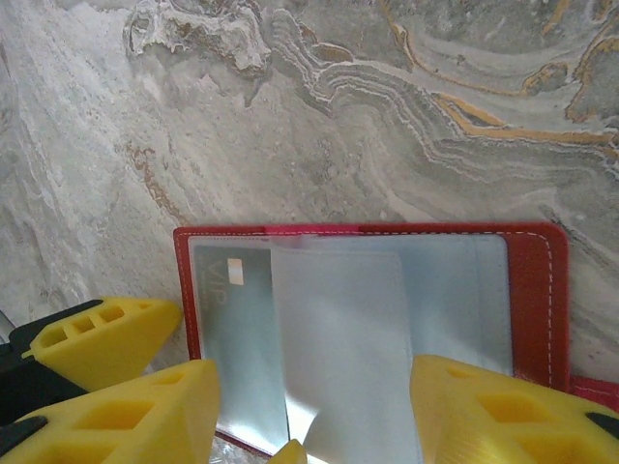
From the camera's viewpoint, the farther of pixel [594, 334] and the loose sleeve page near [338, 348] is the loose sleeve page near [338, 348].
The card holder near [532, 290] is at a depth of ten centimetres.
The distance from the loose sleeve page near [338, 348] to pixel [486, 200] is seven centimetres.
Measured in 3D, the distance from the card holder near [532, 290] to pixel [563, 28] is six centimetres.
